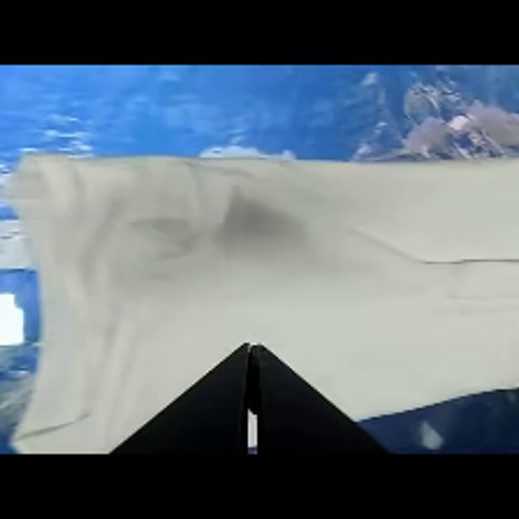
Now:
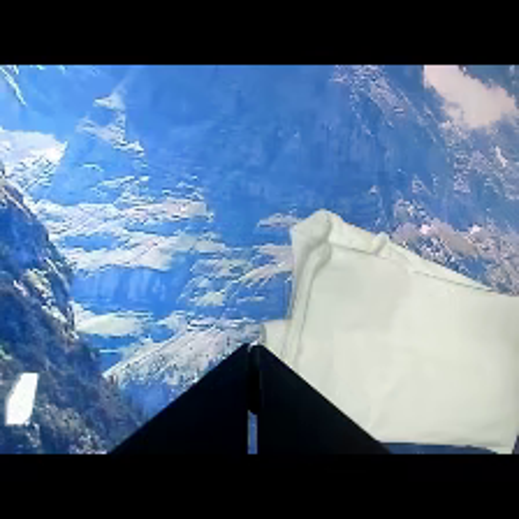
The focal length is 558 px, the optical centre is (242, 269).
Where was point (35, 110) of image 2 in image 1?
out of view
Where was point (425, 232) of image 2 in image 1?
[454, 129]
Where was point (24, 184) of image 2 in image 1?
out of view
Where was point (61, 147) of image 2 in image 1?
out of view
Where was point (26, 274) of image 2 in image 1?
out of view
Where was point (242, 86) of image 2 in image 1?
out of view
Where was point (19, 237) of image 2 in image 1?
out of view
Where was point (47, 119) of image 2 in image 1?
out of view
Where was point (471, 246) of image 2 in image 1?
out of view
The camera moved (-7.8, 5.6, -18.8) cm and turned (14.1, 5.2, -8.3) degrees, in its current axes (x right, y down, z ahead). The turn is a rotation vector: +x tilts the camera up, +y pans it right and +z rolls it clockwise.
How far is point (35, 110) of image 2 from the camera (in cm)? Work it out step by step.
In image 1: out of view, so can't triangulate
Depth by eye: about 41.8 cm
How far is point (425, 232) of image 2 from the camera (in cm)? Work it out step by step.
In image 1: (454, 129)
Lens distortion: small
Corrected for the turn = (454, 129) rotated by (-14.1, -5.2, 8.3) degrees = (401, 297)
Shift in y = 297 - 232 = 65 px
Pixels from centre = 297 - 269 = 28 px
Depth = (focal length * move down - pixels from centre * move ahead) / shift = (558 * 5.6 - 28 * (-18.8)) / 65 = (3124.8 - (-526.4)) / 65 = 3651.2 / 65 = 56.2 cm
